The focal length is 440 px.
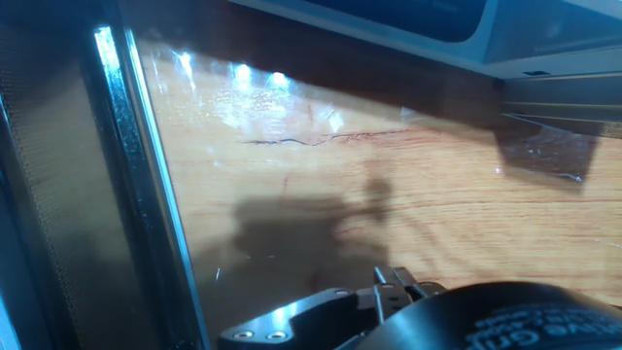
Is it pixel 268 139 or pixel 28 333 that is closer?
pixel 28 333

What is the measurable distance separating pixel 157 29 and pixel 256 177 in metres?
0.15

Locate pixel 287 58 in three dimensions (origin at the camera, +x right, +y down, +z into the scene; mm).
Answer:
(-27, -108, 401)

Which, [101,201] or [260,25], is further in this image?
[260,25]

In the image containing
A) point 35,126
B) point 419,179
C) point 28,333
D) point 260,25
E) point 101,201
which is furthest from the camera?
point 419,179

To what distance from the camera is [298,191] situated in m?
0.42

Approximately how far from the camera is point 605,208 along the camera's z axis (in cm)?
46.3

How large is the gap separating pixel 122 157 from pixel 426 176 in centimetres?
27.4

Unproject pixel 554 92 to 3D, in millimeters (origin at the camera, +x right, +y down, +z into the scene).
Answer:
(179, -63, 333)

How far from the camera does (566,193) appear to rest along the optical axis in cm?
45.5

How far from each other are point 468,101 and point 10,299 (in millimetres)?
392

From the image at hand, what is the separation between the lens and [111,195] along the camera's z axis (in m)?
0.33

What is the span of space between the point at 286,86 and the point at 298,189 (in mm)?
97

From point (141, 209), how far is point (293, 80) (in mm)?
174

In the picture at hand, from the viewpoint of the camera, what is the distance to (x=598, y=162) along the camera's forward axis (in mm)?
455

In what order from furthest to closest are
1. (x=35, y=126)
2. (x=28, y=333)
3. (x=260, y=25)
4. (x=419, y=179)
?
(x=419, y=179), (x=260, y=25), (x=35, y=126), (x=28, y=333)

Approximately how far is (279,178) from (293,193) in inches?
0.81

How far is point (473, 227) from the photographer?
1.468 feet

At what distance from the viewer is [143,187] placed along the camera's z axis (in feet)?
1.14

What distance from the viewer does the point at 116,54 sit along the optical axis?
0.33m

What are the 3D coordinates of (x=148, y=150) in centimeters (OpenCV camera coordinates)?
(-13.5, -2.1, 35.1)

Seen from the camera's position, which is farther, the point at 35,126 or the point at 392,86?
the point at 392,86

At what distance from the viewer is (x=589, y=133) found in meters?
0.42
